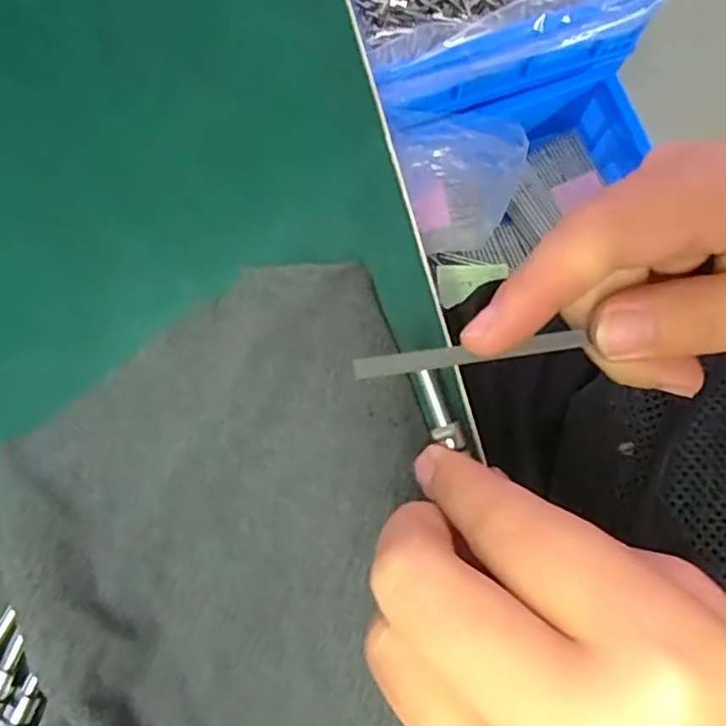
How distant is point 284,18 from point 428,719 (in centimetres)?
21.6

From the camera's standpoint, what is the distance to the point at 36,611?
165 millimetres

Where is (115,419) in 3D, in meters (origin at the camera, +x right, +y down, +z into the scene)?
(-0.074, 0.017, 0.192)

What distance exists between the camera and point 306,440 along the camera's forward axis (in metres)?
0.190

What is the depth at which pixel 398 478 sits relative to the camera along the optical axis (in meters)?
0.187

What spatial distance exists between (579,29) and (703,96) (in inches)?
60.64

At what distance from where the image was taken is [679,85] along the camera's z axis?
5.957 ft

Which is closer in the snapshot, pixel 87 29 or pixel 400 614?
pixel 400 614

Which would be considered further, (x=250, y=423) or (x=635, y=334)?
(x=250, y=423)

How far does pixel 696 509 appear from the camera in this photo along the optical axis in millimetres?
267

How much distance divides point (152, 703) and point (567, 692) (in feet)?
0.382

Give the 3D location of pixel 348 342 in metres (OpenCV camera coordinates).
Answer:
(-0.004, -0.006, 0.189)

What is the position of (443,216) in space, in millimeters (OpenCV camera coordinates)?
(100, -182, 790)

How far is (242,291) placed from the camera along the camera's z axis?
0.644 ft

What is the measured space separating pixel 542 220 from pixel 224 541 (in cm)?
76.3

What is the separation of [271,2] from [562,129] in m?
0.727

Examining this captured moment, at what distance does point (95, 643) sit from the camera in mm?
167

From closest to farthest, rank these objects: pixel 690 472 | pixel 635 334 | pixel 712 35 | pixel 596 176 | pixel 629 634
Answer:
pixel 629 634 → pixel 635 334 → pixel 690 472 → pixel 596 176 → pixel 712 35

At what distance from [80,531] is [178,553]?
0.028m

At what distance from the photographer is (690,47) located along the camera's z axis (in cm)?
177.0

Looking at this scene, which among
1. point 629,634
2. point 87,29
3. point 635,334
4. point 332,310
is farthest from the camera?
point 87,29

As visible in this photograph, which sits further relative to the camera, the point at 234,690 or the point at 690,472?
the point at 690,472

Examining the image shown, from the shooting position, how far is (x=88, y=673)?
0.162 meters
